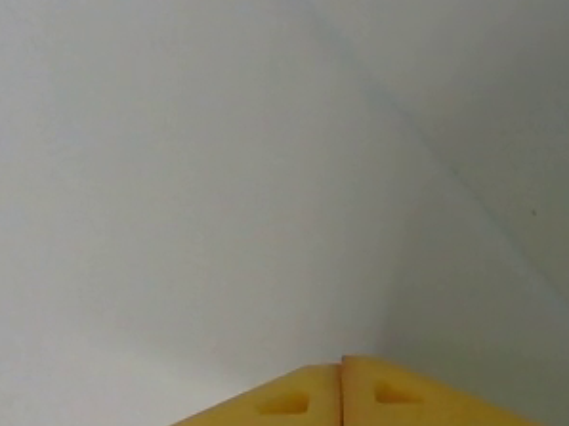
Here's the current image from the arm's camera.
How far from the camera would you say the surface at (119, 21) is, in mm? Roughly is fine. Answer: 113 mm
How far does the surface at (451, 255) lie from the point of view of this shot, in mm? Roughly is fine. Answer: 101 mm
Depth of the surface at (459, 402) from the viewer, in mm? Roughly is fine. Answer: 81 mm
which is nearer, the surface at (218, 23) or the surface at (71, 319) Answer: the surface at (218, 23)
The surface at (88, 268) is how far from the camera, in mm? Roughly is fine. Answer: 125 mm
